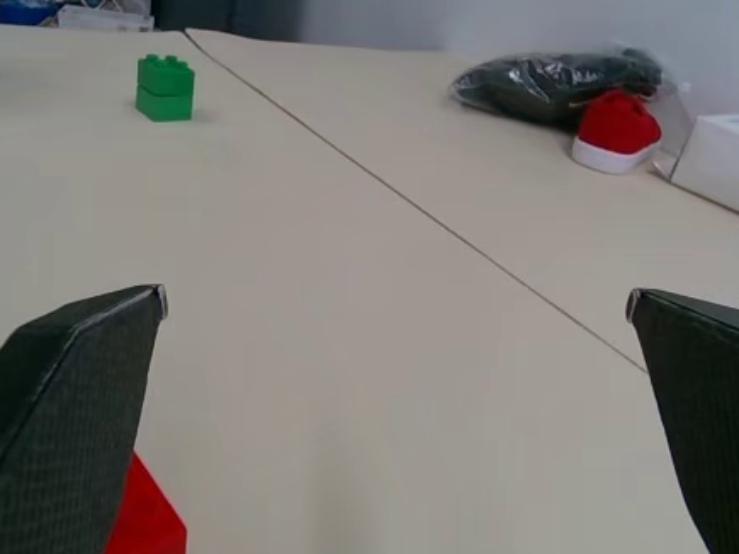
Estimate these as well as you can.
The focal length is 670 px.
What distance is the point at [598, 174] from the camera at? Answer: 59 cm.
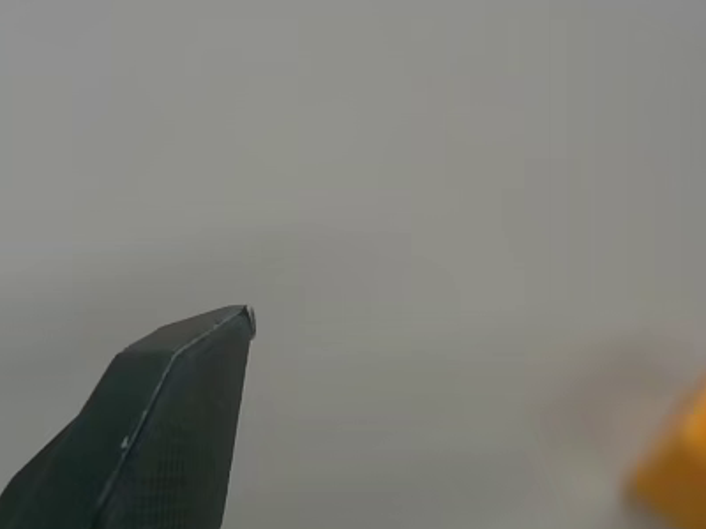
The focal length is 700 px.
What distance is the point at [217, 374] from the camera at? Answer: 9 cm.
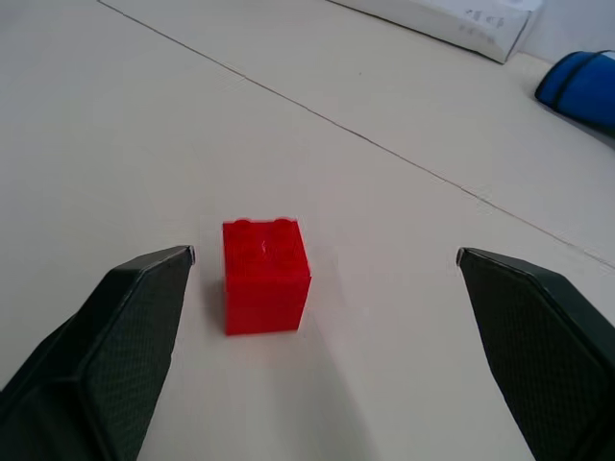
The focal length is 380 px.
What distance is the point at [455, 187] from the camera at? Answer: 28 cm.
